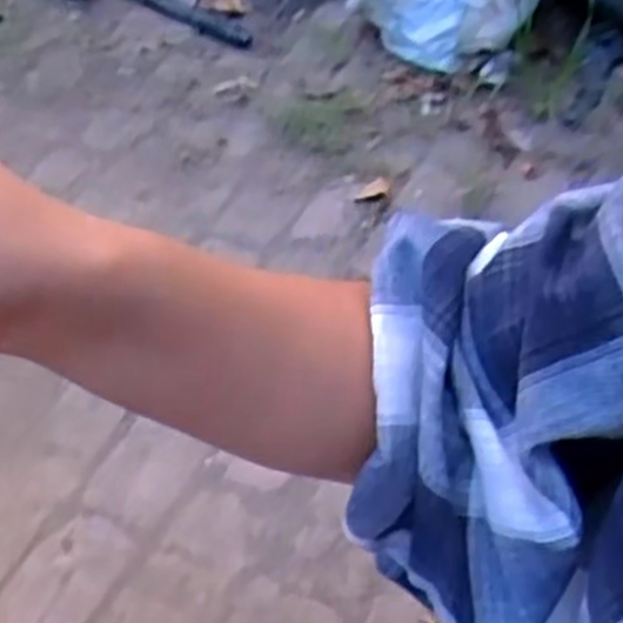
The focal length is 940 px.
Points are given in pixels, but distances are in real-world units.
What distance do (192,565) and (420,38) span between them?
944mm

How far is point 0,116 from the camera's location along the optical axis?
1.61 m

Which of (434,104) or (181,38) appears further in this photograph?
(181,38)

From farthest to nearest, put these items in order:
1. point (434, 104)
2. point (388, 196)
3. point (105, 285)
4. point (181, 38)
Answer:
1. point (181, 38)
2. point (434, 104)
3. point (388, 196)
4. point (105, 285)

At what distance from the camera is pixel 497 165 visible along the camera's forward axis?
140.9 centimetres

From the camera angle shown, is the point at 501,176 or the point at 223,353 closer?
the point at 223,353

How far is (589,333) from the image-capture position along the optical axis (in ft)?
1.01

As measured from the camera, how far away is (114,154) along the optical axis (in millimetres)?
1557

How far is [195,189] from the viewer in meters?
1.46

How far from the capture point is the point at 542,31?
1.49 meters

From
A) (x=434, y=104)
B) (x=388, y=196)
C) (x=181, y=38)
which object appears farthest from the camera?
(x=181, y=38)

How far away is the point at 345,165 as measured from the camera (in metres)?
1.43

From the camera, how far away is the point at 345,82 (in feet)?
5.06

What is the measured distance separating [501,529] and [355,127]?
1.17 meters

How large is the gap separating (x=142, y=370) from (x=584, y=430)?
14.9 cm

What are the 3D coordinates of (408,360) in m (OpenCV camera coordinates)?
(0.038, 0.019, 0.372)

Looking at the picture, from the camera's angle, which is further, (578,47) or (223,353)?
(578,47)

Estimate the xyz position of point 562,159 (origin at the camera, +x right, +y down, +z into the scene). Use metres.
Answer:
(0.380, -0.230, 1.402)

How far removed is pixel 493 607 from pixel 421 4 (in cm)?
133.0

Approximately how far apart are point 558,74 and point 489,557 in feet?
3.94

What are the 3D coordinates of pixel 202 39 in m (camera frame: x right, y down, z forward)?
(-0.201, -0.504, 1.734)

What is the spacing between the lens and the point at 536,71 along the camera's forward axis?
4.911 ft

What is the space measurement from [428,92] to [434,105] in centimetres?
2.7
